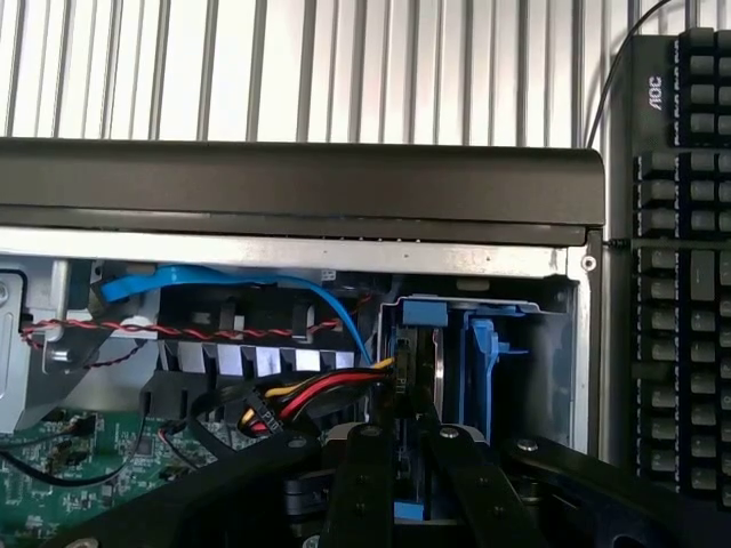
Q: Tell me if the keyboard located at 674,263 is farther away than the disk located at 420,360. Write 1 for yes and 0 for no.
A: 1
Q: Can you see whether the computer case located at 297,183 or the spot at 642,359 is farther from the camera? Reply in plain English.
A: Of the computer case located at 297,183 and the spot at 642,359, the camera is farther from the spot at 642,359.
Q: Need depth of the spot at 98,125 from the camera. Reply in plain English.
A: In camera coordinates, the spot at 98,125 has a depth of 0.360 metres.
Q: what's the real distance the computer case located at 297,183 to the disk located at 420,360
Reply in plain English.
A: The segment joining the computer case located at 297,183 and the disk located at 420,360 has a length of 0.081 metres.
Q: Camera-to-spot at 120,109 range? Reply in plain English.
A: In camera coordinates, the spot at 120,109 has a depth of 0.360 metres.
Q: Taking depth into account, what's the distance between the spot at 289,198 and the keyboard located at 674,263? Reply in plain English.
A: distance from the spot at 289,198 to the keyboard located at 674,263 is roughly 0.253 metres
